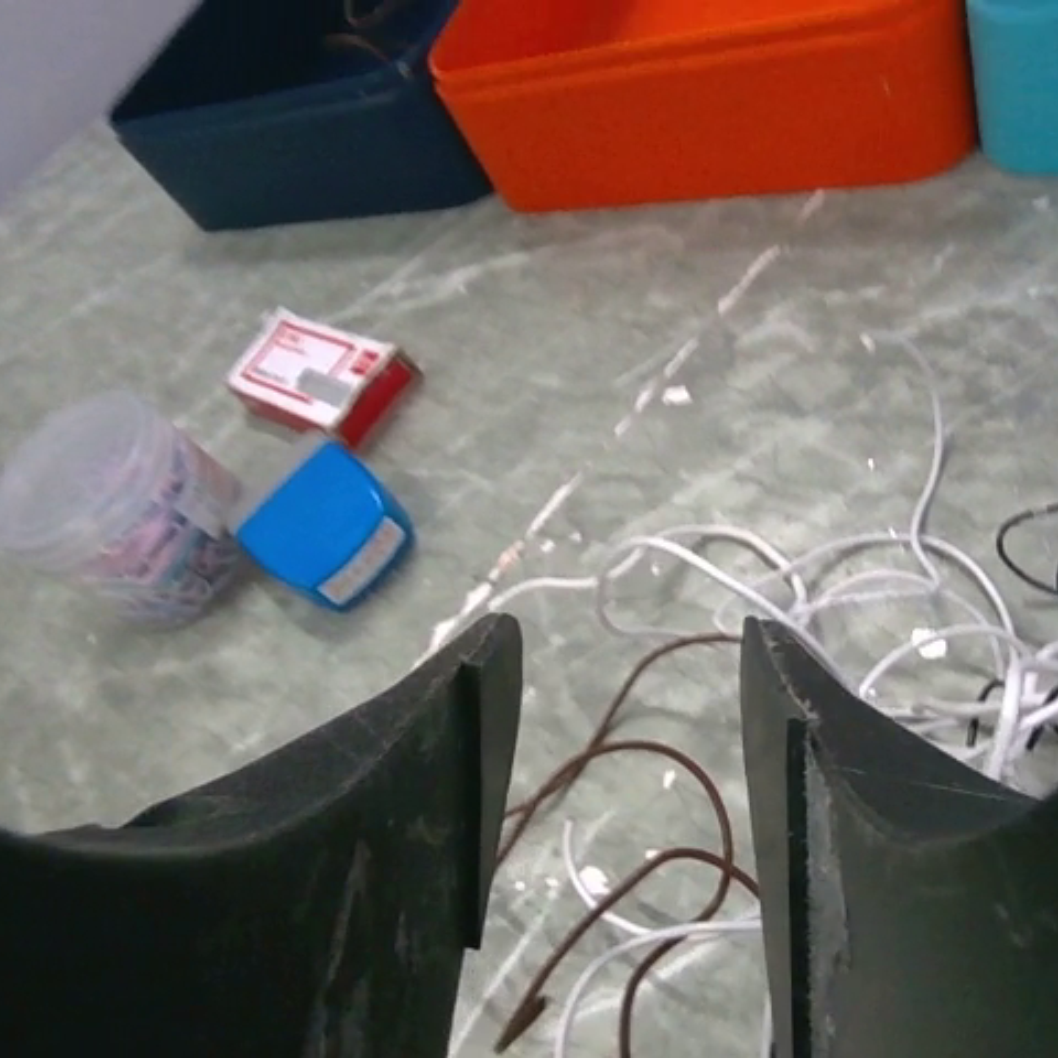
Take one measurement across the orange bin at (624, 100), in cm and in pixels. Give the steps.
Actual size ≈ 17.5 cm
Edges: (448, 105), (970, 105)
Apparent size = 970 − 448 = 522 px
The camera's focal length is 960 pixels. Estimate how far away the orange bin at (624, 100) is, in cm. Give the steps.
Depth = focal length × actual size ÷ apparent size = 960 × 17.5 ÷ 522 = 32.2 cm
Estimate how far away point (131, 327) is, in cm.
43.2
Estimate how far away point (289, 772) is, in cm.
8.6
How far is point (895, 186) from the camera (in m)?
0.306
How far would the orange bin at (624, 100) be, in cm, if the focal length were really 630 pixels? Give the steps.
Depth = focal length × actual size ÷ apparent size = 630 × 17.5 ÷ 522 = 21.1 cm
